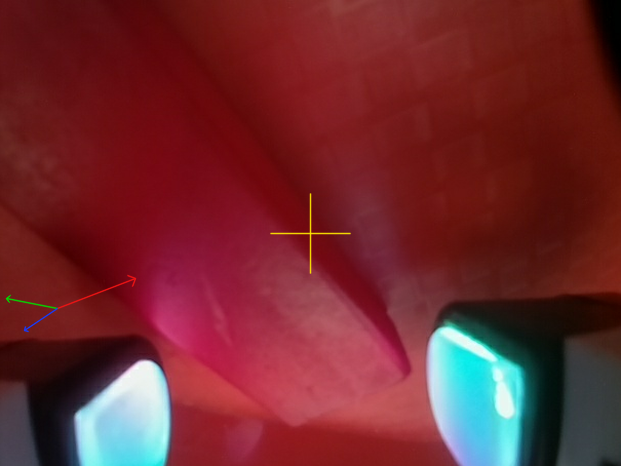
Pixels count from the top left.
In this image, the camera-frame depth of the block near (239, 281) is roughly 48 mm.
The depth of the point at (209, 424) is 83 mm.
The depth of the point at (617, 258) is 73 mm.
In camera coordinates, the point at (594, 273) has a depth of 75 mm.
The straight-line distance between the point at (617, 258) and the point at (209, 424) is 106 mm.
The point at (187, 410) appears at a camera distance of 83 mm.
